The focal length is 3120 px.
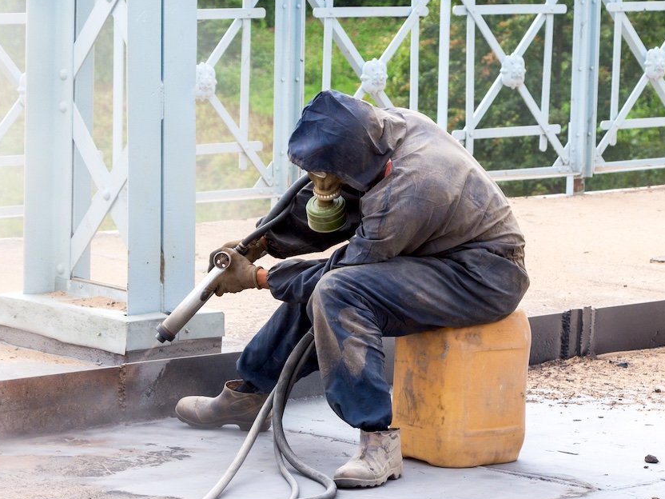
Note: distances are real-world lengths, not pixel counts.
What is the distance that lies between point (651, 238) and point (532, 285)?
10.2 feet

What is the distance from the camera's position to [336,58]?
5176 cm

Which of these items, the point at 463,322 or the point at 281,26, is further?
the point at 281,26

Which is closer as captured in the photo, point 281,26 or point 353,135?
point 353,135

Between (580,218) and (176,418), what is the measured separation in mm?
8298

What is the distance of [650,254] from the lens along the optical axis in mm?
16876

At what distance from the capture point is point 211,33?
139 feet

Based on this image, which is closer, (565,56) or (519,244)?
(519,244)

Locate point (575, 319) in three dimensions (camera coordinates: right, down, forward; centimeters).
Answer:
(106, 30, 1357)

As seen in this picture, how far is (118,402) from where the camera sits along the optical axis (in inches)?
439

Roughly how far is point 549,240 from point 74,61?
6.39 metres

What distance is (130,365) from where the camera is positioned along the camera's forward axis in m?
11.2

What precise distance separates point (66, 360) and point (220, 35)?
32081 mm

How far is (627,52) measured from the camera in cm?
3667

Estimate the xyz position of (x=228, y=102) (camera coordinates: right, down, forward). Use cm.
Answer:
(-159, -226, 4791)

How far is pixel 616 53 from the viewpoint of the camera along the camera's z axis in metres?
21.4

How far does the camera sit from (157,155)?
11301 millimetres

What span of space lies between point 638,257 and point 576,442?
5.95 m

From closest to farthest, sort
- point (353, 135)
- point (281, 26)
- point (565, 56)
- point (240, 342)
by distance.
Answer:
point (353, 135) < point (240, 342) < point (281, 26) < point (565, 56)

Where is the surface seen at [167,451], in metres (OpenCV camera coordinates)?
(-0.55, 0.67, 10.39)

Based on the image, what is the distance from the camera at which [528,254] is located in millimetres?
16804

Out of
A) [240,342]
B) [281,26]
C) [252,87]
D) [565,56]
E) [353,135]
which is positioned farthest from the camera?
[252,87]

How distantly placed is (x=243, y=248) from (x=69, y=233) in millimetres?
1764
